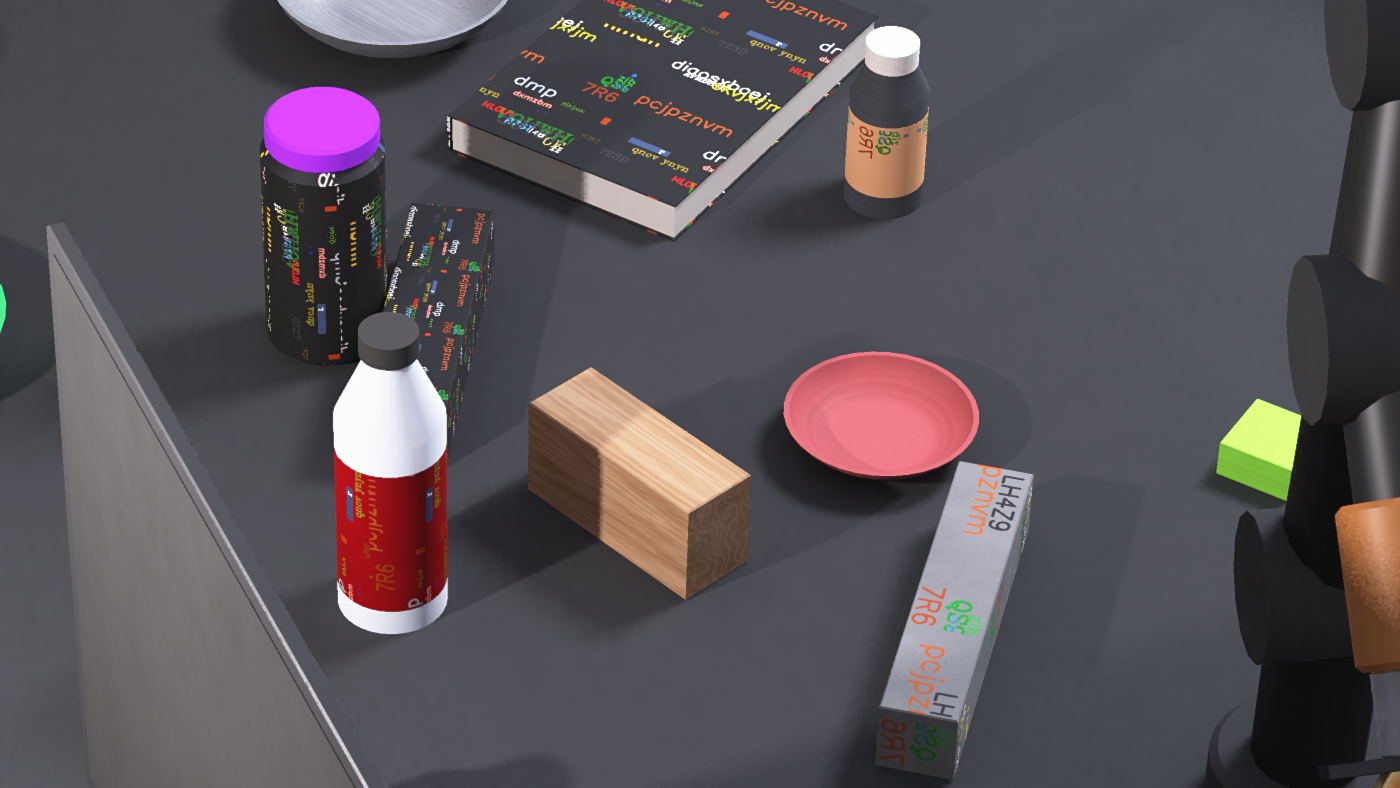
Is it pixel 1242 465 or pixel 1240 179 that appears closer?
pixel 1242 465

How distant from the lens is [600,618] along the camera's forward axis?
2463 mm

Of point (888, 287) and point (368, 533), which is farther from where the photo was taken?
point (888, 287)

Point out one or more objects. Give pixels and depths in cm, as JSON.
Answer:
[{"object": "bottle", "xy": [887, 127], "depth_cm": 269.1}]

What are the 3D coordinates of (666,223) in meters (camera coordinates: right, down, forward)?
(-0.019, -0.096, 2.708)

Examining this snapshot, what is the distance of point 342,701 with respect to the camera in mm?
2410

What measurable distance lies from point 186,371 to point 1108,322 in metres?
0.506

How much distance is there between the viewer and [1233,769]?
233.9cm

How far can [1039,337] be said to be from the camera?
8.701 feet

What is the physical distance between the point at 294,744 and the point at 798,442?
76.0 centimetres

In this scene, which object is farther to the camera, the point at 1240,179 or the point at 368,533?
the point at 1240,179

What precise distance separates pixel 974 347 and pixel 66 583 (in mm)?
519

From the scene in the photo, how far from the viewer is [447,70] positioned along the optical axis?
283.1 cm

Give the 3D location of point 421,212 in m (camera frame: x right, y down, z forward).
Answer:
(-0.153, -0.100, 2.659)

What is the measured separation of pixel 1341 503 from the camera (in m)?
2.207

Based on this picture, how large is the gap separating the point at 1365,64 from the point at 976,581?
1.638 ft

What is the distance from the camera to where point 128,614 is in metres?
2.029

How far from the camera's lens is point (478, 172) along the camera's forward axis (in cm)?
275.5
